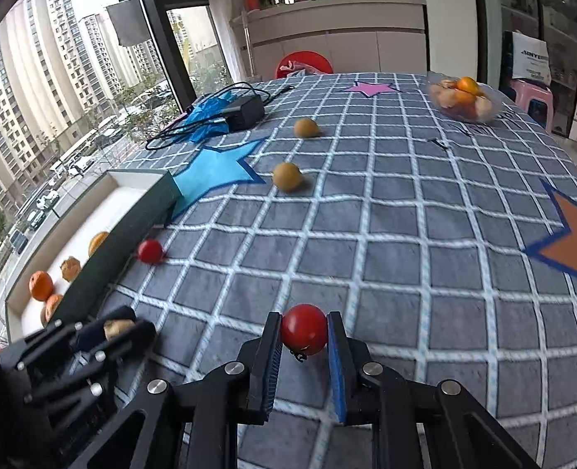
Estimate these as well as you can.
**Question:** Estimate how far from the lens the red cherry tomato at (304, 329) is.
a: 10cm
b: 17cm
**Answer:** a

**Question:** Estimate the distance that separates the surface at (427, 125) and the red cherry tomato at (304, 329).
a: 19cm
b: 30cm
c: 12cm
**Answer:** b

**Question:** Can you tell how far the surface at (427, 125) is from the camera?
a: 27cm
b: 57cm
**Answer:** a

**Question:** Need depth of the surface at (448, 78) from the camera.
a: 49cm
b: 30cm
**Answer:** b

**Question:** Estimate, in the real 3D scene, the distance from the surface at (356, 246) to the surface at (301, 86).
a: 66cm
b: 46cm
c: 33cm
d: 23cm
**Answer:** b

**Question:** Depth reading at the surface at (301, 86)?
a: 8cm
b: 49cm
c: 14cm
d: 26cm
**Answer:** b

